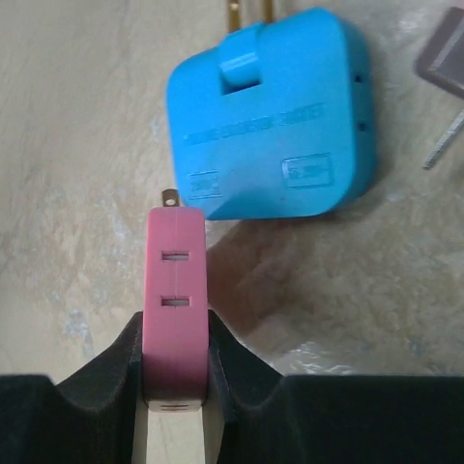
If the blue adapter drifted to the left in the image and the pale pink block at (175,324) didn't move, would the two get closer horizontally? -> yes
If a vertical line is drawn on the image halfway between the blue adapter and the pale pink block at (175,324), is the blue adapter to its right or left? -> right
